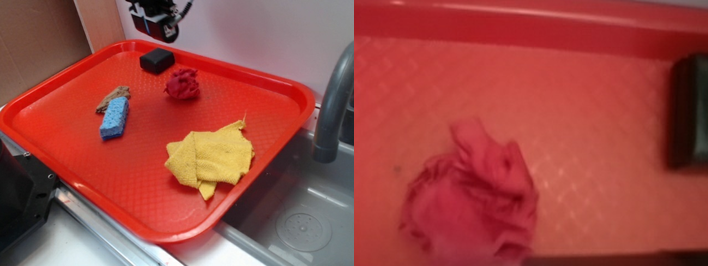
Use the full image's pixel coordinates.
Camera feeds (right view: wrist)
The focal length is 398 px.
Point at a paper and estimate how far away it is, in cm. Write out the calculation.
Location: (471, 205)
Endpoints: (438, 263), (519, 149)
Apparent size = √((519 − 438)² + (263 − 149)²) = 140 px
Physical size ≈ 5.9 cm
Depth = focal length × physical size ÷ apparent size = 398 × 5.9 ÷ 140 = 16.8 cm
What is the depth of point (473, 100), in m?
0.177
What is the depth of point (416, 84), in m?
0.177
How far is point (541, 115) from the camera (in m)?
0.177
